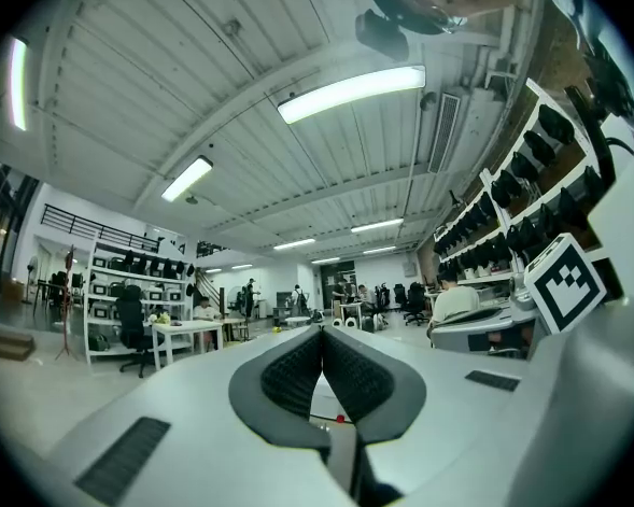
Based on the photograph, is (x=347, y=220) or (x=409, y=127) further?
(x=347, y=220)

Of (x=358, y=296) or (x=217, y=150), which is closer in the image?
(x=217, y=150)

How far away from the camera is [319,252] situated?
5.60 m

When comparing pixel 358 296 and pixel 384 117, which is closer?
pixel 384 117

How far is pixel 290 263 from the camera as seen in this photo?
5187 millimetres

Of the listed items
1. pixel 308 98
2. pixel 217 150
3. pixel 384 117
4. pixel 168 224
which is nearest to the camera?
pixel 308 98

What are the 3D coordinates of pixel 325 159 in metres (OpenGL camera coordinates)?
(0.126, 1.397, -2.202)

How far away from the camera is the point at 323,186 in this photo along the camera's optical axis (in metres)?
2.84

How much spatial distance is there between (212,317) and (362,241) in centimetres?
481.9

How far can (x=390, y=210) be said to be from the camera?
387.1 cm

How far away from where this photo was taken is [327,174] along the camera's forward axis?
2.54m

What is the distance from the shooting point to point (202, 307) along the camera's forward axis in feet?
10.35

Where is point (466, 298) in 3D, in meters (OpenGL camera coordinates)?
(1.587, -0.499, -1.334)

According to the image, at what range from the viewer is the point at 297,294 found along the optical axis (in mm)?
4935

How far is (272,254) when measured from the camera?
5.43m

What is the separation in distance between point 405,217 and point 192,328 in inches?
202.18

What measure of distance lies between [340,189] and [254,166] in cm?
147.5

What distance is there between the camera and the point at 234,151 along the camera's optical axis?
5.985 ft

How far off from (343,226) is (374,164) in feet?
8.09

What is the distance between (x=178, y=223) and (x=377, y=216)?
5212 mm

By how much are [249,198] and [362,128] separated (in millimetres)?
2347

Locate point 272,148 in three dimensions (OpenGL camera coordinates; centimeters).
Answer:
(-59.6, 141.0, -189.4)

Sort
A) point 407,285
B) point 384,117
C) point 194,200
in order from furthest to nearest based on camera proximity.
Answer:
point 407,285 → point 194,200 → point 384,117
